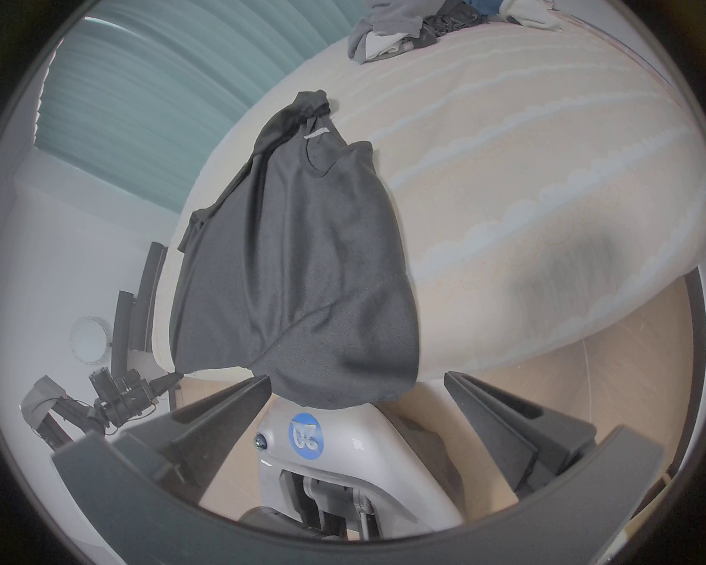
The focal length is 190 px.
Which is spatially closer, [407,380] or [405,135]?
[407,380]

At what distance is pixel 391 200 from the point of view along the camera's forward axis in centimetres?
13.6

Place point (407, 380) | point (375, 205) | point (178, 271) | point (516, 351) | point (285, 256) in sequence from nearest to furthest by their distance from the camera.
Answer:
point (516, 351), point (407, 380), point (375, 205), point (285, 256), point (178, 271)

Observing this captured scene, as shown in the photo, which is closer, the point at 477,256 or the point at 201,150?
the point at 477,256

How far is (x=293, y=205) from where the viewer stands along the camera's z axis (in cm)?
19.4

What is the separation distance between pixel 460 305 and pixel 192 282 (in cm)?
47.7

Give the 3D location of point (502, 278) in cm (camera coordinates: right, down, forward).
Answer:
(8.2, -0.3, 8.7)

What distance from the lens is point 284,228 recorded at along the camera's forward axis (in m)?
0.19

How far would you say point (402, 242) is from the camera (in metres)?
0.12

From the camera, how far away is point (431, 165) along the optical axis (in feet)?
0.41

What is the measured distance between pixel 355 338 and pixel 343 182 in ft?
0.44

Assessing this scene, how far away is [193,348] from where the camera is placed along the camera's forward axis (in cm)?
27.3

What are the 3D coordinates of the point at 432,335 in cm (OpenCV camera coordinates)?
(4.7, 3.1, 10.4)

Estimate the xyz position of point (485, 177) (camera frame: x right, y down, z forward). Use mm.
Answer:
(89, -70, 101)

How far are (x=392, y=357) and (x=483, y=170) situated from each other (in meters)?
0.14

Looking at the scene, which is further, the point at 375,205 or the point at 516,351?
the point at 375,205

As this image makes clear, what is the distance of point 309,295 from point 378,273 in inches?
2.45

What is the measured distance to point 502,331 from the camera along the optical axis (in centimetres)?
8.5

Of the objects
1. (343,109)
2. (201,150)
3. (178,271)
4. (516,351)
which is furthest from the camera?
(201,150)

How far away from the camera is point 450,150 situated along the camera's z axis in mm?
118

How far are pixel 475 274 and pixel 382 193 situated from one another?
90 millimetres

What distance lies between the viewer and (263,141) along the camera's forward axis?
265 millimetres

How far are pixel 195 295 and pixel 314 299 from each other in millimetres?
323
